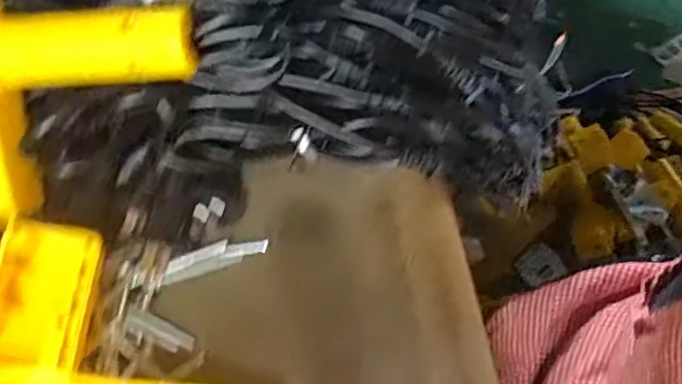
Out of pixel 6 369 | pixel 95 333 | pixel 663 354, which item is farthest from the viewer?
pixel 95 333

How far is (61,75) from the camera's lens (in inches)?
13.03

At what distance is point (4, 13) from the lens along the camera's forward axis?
333 millimetres

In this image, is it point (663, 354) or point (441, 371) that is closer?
point (663, 354)

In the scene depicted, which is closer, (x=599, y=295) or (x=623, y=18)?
(x=599, y=295)

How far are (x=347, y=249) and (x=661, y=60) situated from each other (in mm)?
1313

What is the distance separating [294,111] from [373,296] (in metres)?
0.12

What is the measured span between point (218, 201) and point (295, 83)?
81mm

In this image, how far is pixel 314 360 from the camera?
1.130 feet

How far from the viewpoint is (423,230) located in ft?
1.21

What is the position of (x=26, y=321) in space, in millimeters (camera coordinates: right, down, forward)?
(-154, 64, 324)

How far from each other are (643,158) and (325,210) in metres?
0.88

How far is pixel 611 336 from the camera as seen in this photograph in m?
0.42

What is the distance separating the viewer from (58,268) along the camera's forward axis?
0.33 m

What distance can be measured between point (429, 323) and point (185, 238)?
149 millimetres

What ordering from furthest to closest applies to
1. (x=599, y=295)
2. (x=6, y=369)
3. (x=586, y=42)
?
(x=586, y=42)
(x=599, y=295)
(x=6, y=369)

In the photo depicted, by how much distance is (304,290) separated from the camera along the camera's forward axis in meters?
0.36

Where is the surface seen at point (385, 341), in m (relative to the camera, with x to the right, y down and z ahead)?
(0.024, 0.083, 0.344)

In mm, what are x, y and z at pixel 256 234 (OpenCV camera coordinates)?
(-50, 26, 385)

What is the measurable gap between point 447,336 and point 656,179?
861 mm

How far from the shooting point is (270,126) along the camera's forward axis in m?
0.38

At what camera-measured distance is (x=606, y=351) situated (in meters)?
0.41

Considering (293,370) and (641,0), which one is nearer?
(293,370)
